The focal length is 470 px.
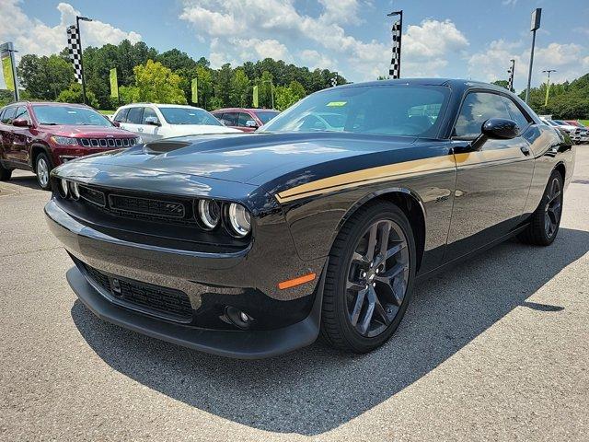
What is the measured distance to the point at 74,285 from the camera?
8.29ft

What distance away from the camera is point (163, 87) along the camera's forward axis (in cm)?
5922

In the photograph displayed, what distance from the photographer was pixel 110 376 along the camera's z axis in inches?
81.0

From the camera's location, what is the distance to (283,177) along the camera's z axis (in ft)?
5.86

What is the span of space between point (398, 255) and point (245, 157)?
93cm

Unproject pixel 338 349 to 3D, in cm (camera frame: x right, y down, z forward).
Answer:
(20, 60, 219)

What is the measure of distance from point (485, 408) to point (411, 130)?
5.12 feet

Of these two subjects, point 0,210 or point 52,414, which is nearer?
point 52,414

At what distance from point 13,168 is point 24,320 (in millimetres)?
7242

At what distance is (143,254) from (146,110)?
9786mm

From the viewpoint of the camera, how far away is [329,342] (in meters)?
2.14

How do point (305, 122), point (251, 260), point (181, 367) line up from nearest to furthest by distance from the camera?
point (251, 260) < point (181, 367) < point (305, 122)

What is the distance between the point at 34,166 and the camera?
7.92 meters

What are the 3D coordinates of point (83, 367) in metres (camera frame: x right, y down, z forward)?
(-0.95, 0.66, 2.12)

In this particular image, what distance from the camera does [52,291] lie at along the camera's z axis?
10.1 ft

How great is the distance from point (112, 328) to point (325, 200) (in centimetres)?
142

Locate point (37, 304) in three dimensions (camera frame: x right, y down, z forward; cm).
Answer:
(-156, 51, 287)

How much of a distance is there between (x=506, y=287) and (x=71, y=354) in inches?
107

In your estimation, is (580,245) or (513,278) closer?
(513,278)

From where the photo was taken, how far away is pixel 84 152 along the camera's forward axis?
292 inches

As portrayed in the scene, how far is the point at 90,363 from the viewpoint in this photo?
2162 millimetres

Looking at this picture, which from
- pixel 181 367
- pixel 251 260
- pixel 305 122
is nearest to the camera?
pixel 251 260

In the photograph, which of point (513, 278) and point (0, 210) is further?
point (0, 210)
